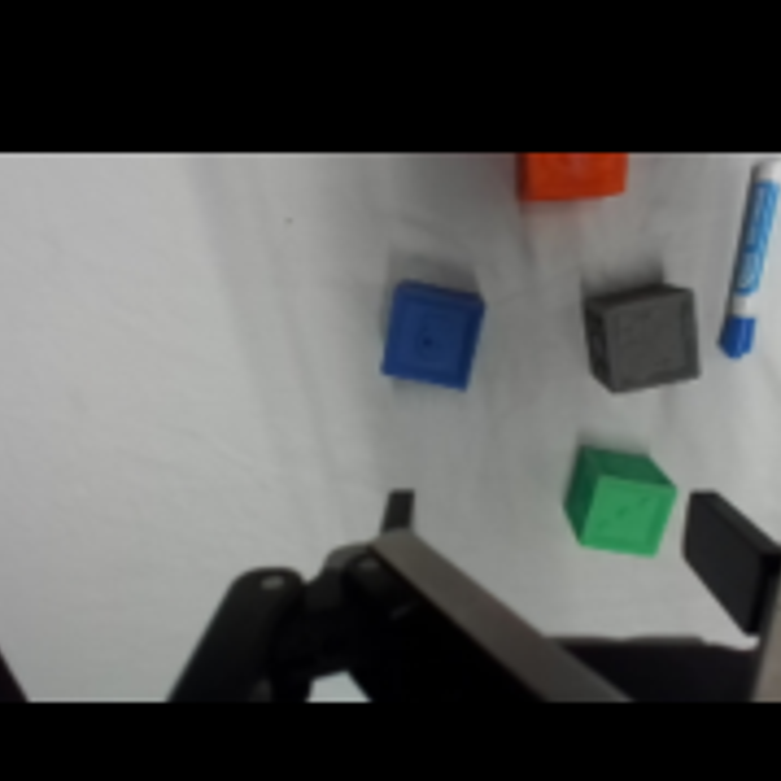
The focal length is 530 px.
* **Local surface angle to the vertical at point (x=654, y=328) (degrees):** 88
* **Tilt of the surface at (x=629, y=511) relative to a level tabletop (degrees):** 2
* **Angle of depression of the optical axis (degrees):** 74
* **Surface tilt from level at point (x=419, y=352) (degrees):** 1
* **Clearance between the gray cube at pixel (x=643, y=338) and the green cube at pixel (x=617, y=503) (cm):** 5.6
